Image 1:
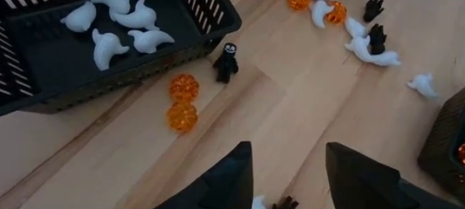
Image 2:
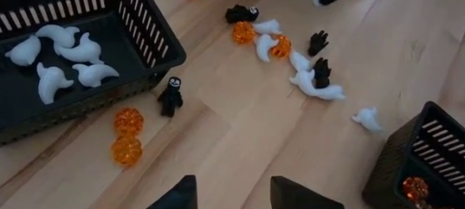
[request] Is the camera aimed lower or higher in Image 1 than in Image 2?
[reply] Lower.
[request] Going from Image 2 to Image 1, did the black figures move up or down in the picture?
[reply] Up.
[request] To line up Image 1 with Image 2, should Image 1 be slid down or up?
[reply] Down.
